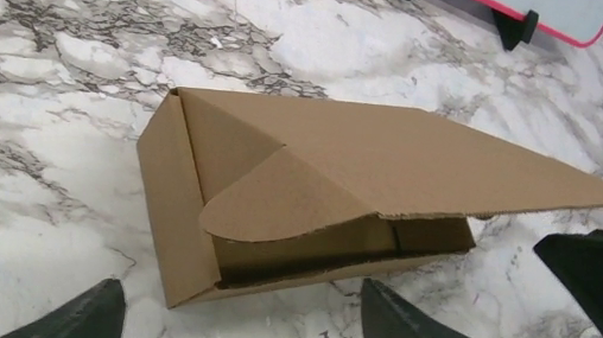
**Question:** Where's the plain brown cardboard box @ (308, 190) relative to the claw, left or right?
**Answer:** Right

